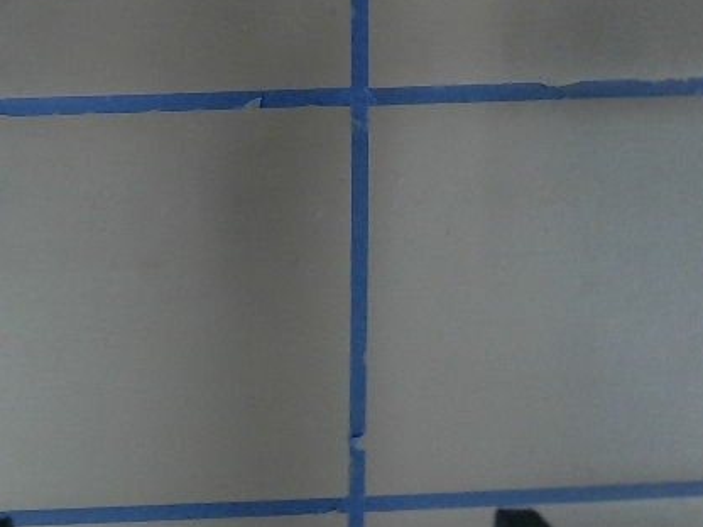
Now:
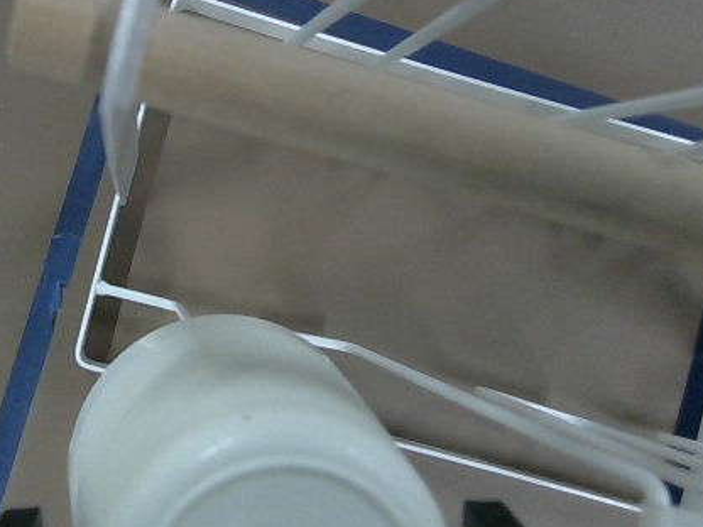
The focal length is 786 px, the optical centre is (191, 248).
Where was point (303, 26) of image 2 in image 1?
out of view
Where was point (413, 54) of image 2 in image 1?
out of view
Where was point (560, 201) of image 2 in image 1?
out of view
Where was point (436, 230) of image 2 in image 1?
out of view
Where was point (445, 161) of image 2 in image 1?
out of view
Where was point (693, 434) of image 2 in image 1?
out of view
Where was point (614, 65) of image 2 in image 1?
out of view
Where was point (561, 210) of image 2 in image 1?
out of view
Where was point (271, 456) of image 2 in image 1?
out of view
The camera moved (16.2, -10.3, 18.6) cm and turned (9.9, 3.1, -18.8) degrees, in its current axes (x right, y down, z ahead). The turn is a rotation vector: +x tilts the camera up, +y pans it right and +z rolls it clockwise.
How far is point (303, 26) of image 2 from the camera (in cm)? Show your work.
In image 1: out of view, so can't triangulate
Depth ≈ 27.7 cm
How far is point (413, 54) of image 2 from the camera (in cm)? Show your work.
In image 1: out of view, so can't triangulate
Depth ≈ 27.9 cm
